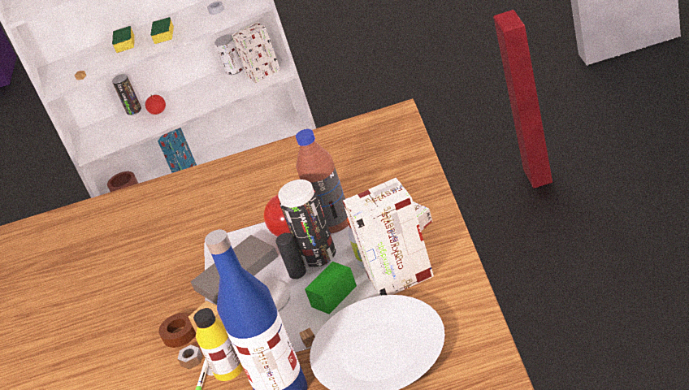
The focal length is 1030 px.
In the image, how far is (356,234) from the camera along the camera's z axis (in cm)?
158.3

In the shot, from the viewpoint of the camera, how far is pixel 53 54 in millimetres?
3304

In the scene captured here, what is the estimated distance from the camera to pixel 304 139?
1689mm

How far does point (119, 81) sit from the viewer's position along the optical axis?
3363 mm

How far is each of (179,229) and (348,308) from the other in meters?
0.46

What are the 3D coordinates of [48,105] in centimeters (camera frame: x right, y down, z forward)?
(-89.8, -27.2, 313.0)

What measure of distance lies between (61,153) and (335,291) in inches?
100.41

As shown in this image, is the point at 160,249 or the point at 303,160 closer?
the point at 303,160

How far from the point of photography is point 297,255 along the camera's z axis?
5.548ft

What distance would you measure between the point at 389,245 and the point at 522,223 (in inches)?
55.41

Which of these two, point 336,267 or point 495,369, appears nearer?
point 495,369

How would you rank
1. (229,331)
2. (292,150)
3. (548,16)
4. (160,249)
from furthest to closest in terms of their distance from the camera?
(548,16), (292,150), (160,249), (229,331)

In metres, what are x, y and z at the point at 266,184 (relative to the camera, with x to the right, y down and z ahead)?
(-0.147, -0.019, 1.957)

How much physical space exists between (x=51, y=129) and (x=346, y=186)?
2.52 m

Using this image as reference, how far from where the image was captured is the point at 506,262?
9.178ft

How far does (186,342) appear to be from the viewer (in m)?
1.66

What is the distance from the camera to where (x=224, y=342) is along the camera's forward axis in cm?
153.0
